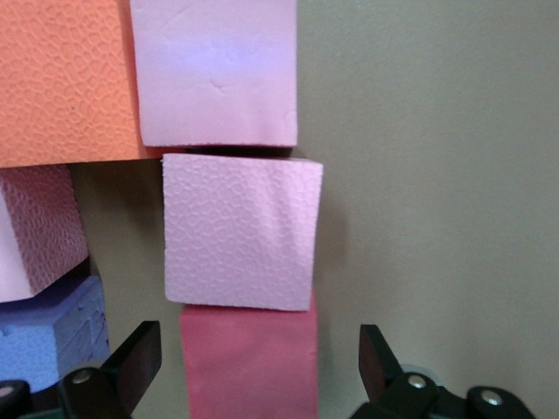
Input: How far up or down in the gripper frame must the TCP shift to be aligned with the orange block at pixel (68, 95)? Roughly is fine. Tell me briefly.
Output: Approximately 0.11 m up.
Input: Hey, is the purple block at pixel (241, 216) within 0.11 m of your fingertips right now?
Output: yes
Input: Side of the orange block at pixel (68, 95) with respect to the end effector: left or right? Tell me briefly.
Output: Confirmed: left.
